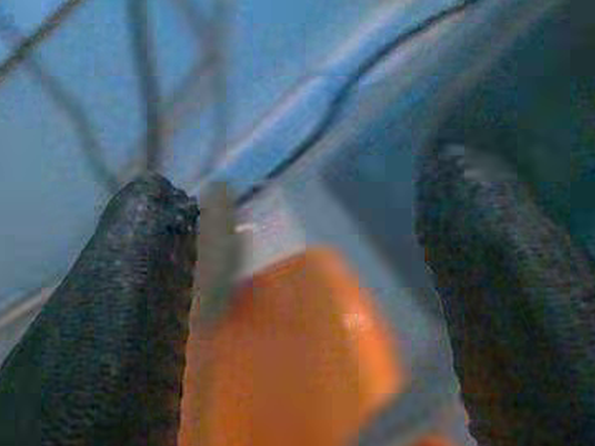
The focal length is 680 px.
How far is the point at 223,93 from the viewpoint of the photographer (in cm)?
50.6

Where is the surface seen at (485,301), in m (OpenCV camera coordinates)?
(0.021, 0.009, 0.080)

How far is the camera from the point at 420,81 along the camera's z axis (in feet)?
1.534

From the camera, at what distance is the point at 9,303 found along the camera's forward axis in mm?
526

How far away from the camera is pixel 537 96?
446 mm

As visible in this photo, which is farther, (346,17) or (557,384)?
(346,17)

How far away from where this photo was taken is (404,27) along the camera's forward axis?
0.509 meters

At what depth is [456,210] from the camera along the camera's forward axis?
0.089m

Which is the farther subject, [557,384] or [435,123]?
[435,123]

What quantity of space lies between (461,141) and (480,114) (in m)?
0.021

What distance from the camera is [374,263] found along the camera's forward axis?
13.71 inches

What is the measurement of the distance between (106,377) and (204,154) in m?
0.468

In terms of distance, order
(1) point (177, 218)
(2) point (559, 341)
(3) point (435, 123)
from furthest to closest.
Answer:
(3) point (435, 123) → (1) point (177, 218) → (2) point (559, 341)

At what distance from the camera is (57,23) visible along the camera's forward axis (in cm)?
45.8

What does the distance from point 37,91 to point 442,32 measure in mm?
303

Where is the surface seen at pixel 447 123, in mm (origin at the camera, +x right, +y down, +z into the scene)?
(95, -64, 430)

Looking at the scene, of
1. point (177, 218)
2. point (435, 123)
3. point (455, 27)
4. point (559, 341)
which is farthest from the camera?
point (455, 27)

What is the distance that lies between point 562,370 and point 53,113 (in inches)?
18.48

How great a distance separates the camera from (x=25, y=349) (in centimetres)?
6.8

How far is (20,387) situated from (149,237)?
2.4 cm

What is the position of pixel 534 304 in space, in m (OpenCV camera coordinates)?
(0.024, 0.008, 0.070)

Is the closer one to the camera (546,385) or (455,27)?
(546,385)
